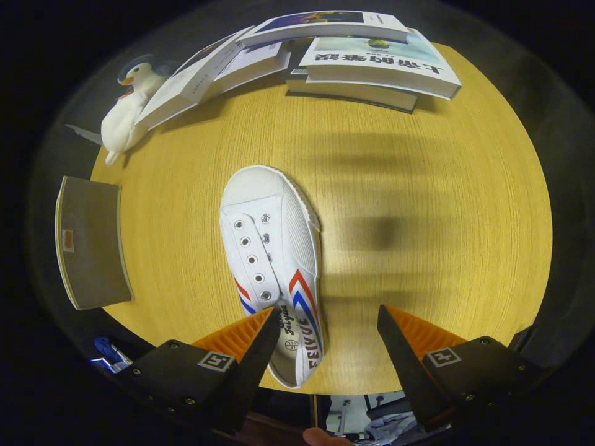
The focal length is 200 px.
How far back from the lens is the white shoe at x=275, y=260, in centimetres? 16.6
Tell me which of the worktop at x=420, y=217 and the point at x=227, y=342 sits nearer to the lens. point at x=227, y=342
Estimate how far from the lens the round wooden table at x=420, y=186 is. (in centimetres) 17.7
